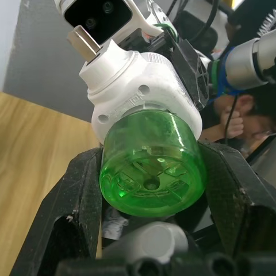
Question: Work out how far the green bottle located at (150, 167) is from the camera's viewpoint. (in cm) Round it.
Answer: I'd estimate 8 centimeters.

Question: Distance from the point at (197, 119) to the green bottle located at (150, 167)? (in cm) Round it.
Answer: The distance is about 4 centimeters.

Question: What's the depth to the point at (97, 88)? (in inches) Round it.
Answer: That's 4 inches.

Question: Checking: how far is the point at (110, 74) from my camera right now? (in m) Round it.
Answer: The camera is 0.10 meters from the point at (110, 74).

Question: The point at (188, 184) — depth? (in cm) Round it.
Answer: Roughly 9 centimeters from the viewpoint.

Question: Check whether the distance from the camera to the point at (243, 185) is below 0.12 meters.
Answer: yes

